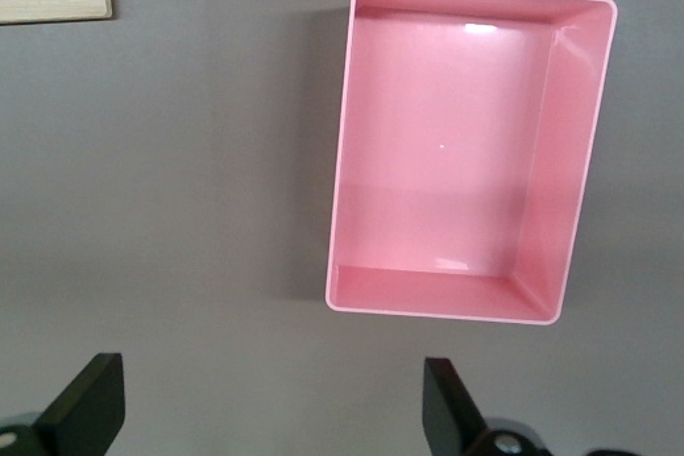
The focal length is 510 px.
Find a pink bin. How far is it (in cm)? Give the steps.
Location: (473, 86)
Edges: (338, 142), (587, 164)
Span in the image = √((587 − 338)² + (164 − 142)²) = 250 px
Physical span ≈ 25.4 cm
Depth = focal length × physical span / span in the image = 510 × 25.4 / 250 = 51.8 cm
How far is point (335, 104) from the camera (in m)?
0.57
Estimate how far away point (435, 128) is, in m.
0.58
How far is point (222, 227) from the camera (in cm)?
60.4
